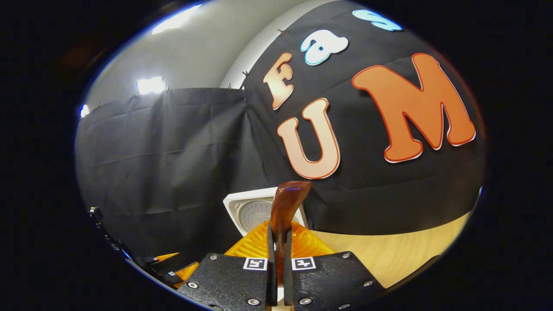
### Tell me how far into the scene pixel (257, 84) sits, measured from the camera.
0.817 meters

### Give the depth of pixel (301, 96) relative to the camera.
0.503 meters

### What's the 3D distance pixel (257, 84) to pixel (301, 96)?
0.487 meters

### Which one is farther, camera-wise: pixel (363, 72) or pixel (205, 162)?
pixel (205, 162)

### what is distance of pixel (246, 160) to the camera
0.958 meters

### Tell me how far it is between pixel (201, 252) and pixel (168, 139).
0.870 meters

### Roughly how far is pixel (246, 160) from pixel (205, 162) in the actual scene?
0.291 meters

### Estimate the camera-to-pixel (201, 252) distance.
0.586 meters

